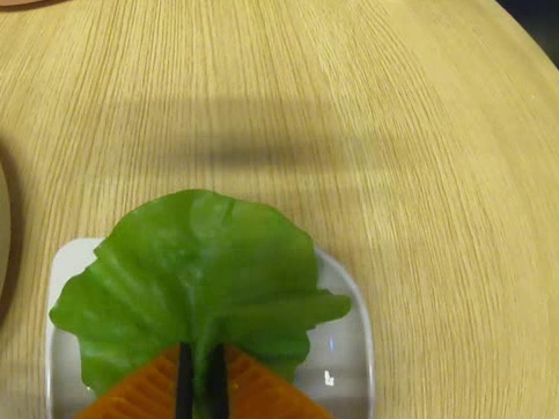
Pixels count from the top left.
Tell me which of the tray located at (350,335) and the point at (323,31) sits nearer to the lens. tray located at (350,335)
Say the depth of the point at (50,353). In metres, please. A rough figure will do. 0.14
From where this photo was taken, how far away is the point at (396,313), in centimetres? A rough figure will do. 18
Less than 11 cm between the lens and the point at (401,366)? No.
